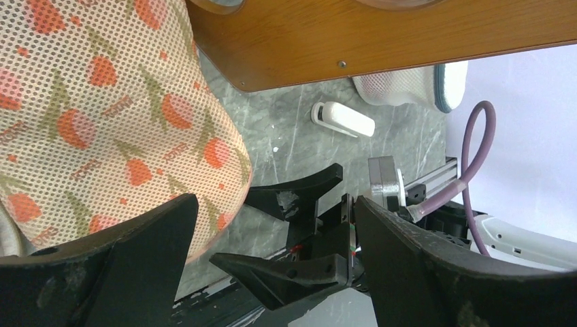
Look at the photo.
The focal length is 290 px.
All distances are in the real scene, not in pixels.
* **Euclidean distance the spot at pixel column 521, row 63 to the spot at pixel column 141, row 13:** 29 inches
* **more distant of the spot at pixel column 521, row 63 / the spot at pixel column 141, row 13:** the spot at pixel column 521, row 63
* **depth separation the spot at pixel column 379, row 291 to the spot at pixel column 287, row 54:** 5 inches
